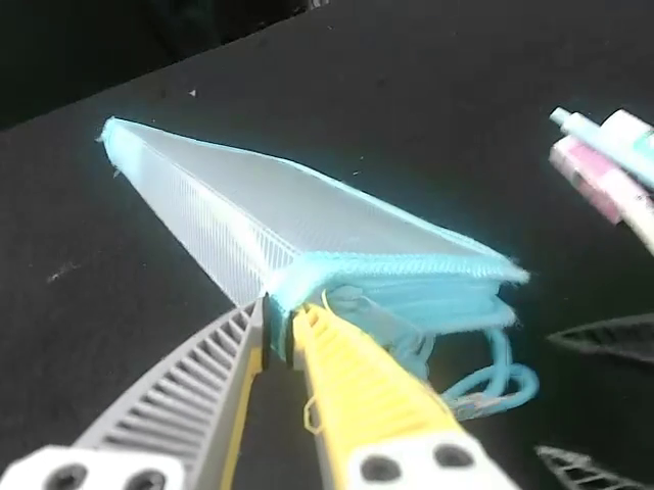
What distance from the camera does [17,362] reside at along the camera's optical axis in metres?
0.316

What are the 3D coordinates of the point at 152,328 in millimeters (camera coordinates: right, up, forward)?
(-107, -59, 307)

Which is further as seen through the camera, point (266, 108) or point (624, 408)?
point (266, 108)

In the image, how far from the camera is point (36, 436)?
282 mm

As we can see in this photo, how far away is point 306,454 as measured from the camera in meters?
0.247

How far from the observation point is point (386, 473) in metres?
0.074

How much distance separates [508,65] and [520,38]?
1.48 inches

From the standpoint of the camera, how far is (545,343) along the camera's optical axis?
255 mm

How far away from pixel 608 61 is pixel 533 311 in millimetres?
228

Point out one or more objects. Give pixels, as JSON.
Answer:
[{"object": "pouch", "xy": [308, 218]}]

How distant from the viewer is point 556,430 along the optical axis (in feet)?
0.759

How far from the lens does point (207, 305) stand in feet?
1.012

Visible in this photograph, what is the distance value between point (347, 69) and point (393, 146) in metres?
0.110

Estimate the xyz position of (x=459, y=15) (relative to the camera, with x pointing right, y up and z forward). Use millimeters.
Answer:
(133, 207, 433)

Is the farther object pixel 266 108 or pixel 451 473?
pixel 266 108

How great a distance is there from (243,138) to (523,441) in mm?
302

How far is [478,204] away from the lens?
1.023ft

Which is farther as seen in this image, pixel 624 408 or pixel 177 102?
pixel 177 102
